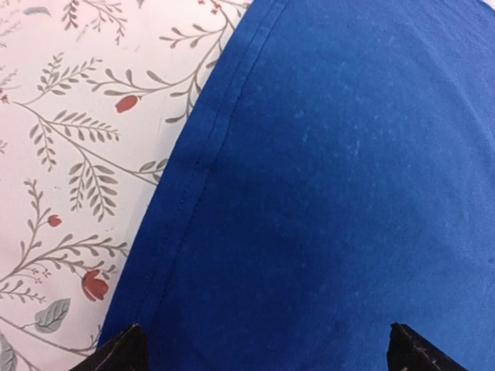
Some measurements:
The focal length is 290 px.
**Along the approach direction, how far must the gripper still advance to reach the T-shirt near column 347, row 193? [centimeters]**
Around 5.8 centimeters forward.

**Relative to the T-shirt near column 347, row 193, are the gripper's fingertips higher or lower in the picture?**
In the picture, the gripper's fingertips appear lower than the T-shirt near column 347, row 193.

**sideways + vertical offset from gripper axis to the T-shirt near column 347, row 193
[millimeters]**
Shift 37 millimeters to the right and 32 millimeters up.

